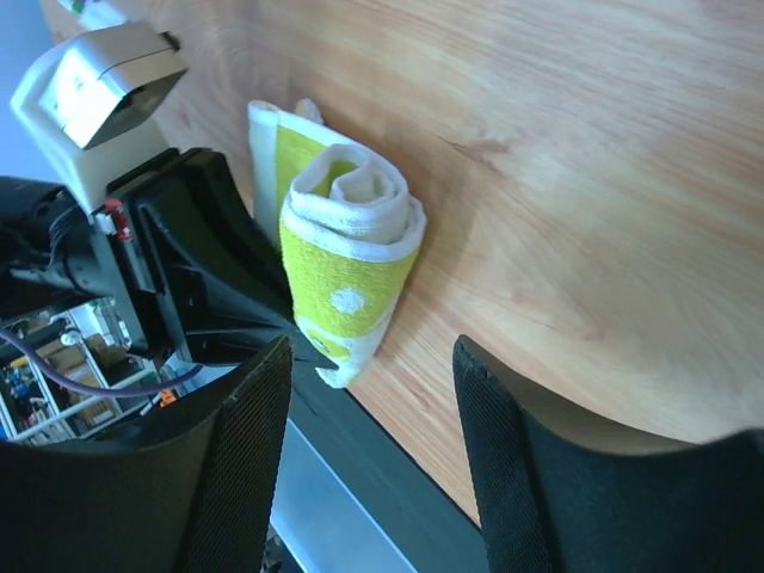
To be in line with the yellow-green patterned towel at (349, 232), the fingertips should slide 8 mm left.
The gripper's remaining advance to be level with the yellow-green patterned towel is 36 mm.
